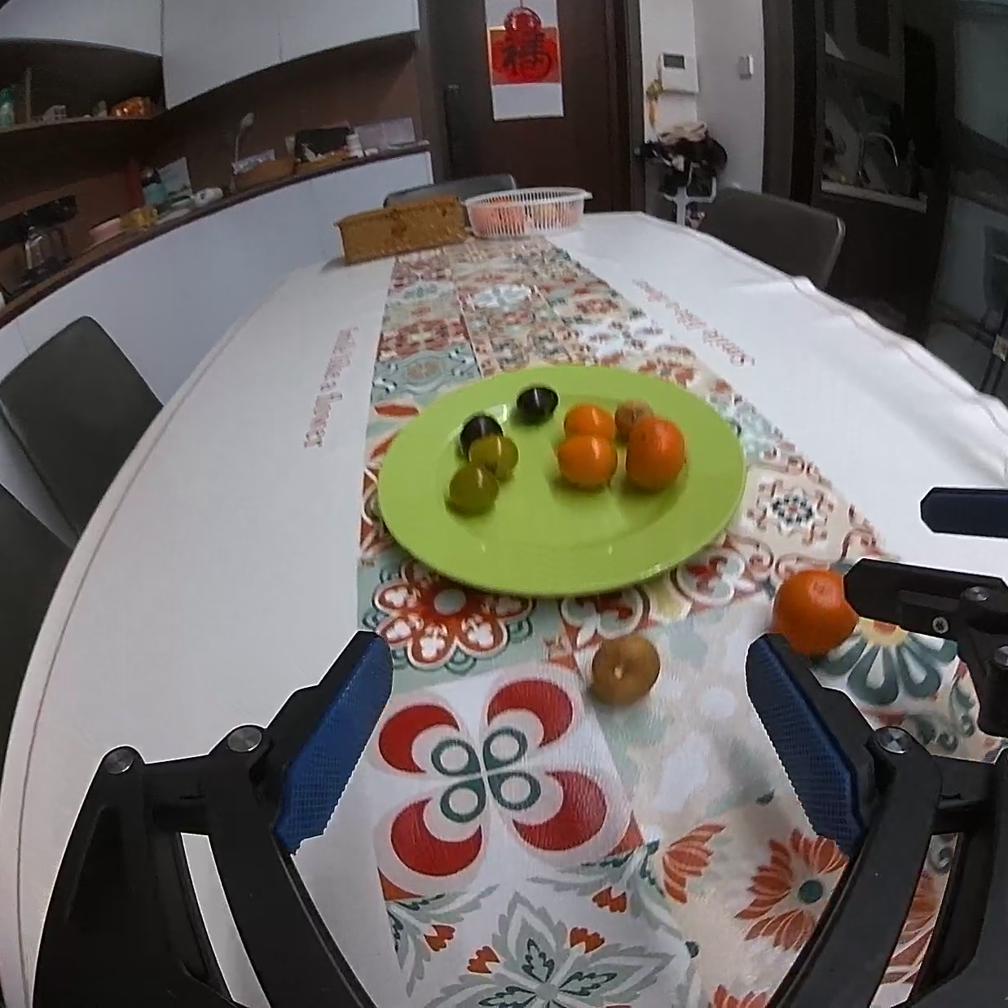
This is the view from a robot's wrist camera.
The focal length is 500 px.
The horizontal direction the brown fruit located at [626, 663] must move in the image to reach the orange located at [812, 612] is right.
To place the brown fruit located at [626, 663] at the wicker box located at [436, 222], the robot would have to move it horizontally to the left in the image.
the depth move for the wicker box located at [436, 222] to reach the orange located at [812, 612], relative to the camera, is closer
